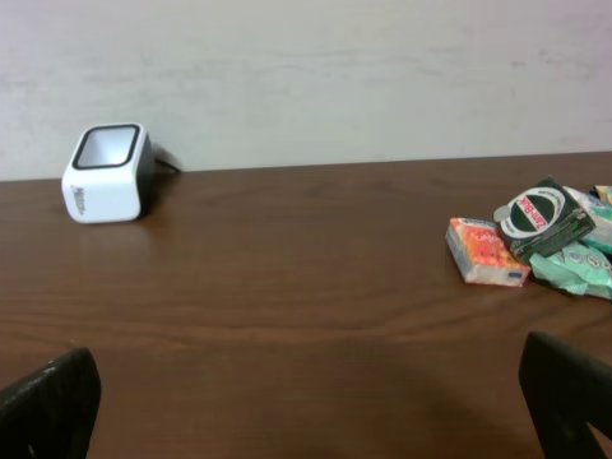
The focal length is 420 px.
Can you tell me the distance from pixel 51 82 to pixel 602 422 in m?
0.649

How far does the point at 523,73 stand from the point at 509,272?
1.044ft

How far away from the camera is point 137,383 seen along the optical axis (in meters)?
0.296

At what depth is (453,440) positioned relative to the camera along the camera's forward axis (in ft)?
0.822

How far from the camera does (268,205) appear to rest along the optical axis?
51.3cm

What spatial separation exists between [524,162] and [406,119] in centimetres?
18.4

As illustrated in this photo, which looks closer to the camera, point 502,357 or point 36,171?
point 502,357

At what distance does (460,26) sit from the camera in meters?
0.504

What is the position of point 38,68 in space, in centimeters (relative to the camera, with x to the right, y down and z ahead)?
(-34.9, -21.1, 52.9)

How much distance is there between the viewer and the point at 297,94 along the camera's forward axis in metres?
0.548

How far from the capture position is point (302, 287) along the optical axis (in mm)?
378

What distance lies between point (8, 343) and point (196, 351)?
16.1 centimetres

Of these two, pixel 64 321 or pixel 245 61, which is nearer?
pixel 64 321

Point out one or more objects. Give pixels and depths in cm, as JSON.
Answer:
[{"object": "dark green round-labelled packet", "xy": [545, 221], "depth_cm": 34.7}, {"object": "small orange packet", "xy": [485, 250], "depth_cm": 36.6}]

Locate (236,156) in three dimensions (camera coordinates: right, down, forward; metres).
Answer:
(-0.100, -0.106, 0.596)

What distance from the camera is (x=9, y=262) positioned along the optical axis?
0.435 meters

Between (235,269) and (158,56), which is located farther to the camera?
(158,56)

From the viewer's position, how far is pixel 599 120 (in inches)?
22.59
